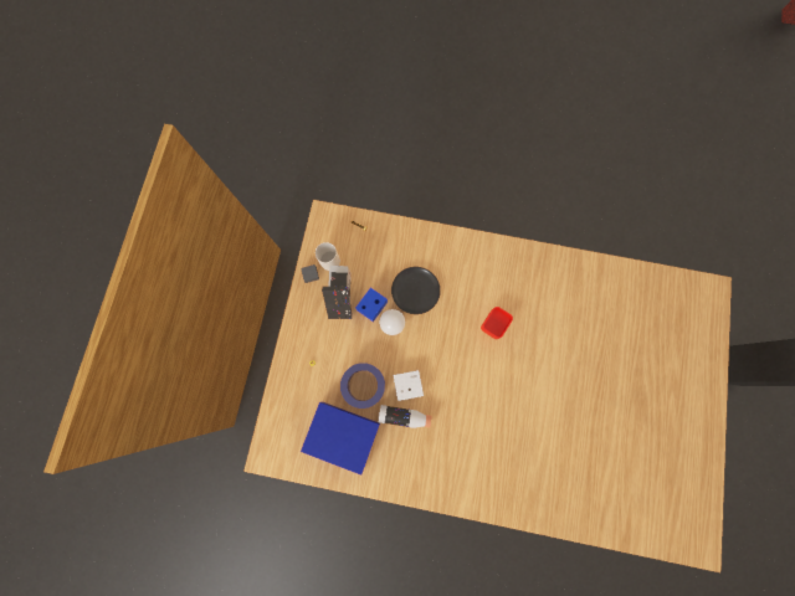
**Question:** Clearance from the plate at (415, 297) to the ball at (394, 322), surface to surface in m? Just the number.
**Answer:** 0.014

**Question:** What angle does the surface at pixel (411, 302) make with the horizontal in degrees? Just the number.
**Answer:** 1

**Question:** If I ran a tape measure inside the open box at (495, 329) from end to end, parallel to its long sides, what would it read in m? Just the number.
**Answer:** 0.067

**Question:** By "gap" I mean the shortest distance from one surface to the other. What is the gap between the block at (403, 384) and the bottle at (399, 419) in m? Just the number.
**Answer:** 0.017

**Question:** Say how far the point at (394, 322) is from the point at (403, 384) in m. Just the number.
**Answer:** 0.159

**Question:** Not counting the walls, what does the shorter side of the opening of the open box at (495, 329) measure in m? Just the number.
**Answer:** 0.053

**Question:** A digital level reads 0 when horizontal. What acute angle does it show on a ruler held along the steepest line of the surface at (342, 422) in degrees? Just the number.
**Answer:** 0

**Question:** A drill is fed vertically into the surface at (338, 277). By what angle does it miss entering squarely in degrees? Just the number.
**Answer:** 0

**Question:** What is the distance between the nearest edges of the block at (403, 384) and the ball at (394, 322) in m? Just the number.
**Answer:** 0.100

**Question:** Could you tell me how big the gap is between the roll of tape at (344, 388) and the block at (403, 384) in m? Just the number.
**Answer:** 0.025

